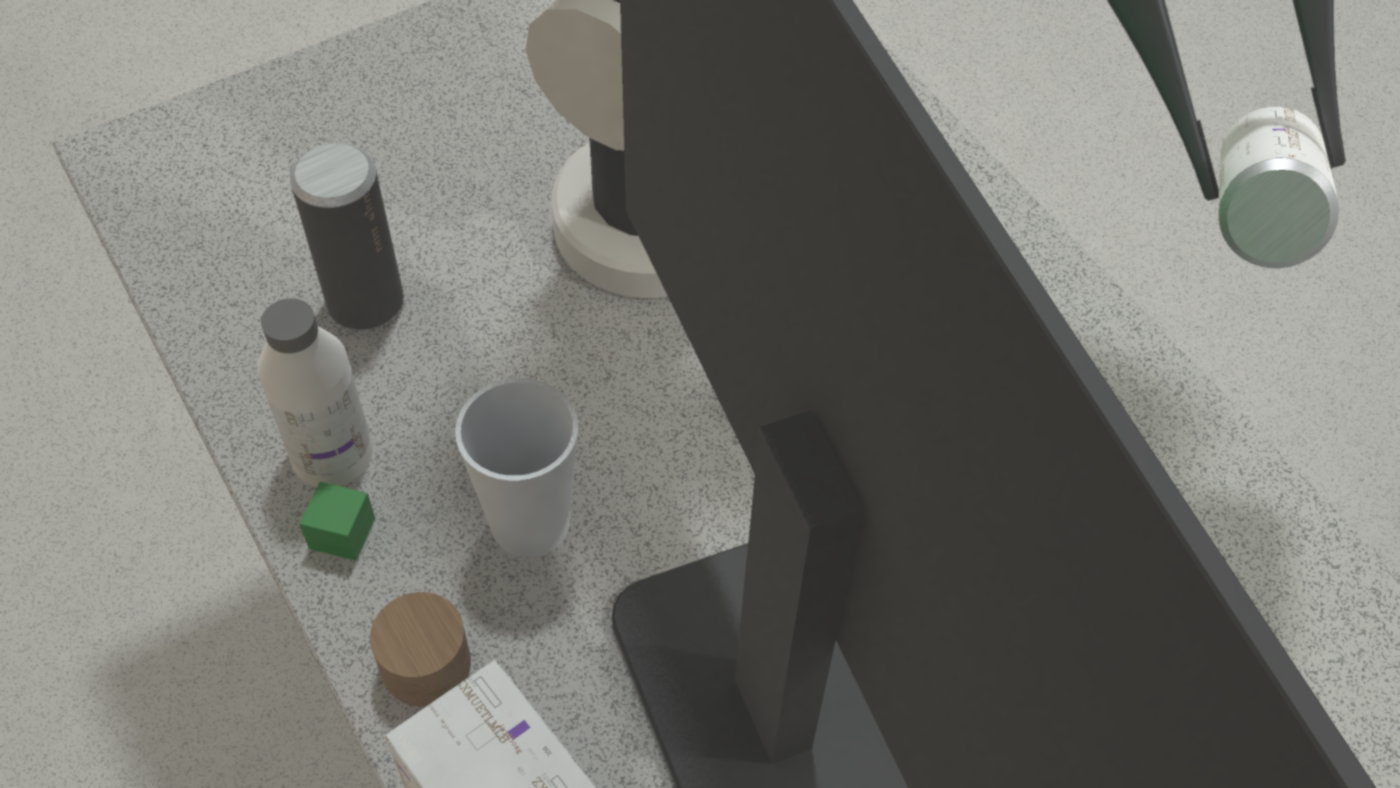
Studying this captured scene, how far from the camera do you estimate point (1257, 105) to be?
6.842 ft

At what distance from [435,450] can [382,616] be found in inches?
5.73

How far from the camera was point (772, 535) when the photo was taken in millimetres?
708

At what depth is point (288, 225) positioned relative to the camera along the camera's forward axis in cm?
109.7

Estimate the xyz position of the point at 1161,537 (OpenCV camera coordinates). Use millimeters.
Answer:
(125, 39, 414)

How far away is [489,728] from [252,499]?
10.38 inches

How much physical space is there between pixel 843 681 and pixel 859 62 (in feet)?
1.558

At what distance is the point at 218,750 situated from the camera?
1.537 m

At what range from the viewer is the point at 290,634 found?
161.0 centimetres

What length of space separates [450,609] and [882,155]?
466 mm

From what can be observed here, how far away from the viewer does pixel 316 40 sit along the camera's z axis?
2119mm

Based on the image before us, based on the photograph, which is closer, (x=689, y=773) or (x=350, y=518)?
(x=689, y=773)

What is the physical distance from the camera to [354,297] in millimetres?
1010

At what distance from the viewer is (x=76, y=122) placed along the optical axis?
6.632 ft

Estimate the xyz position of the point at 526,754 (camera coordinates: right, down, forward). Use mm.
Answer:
(-90, 187, 793)

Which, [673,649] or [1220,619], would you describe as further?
[673,649]
